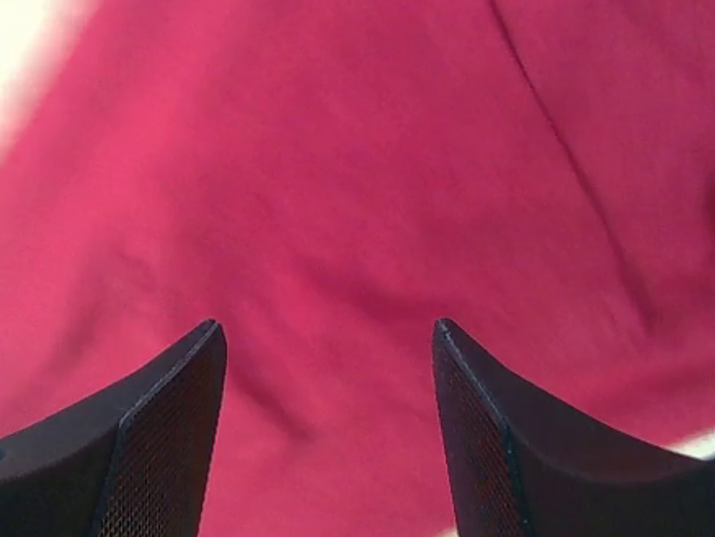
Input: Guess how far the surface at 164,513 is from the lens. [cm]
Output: Estimated at 10.2 cm.
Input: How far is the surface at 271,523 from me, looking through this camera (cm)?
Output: Close to 30.6 cm.
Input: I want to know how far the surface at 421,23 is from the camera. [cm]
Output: 21.6 cm.
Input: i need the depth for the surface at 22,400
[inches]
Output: I'd say 14.0 in.
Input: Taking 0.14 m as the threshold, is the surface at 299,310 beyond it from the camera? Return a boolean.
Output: true
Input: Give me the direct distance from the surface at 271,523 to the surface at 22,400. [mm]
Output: Approximately 161 mm.
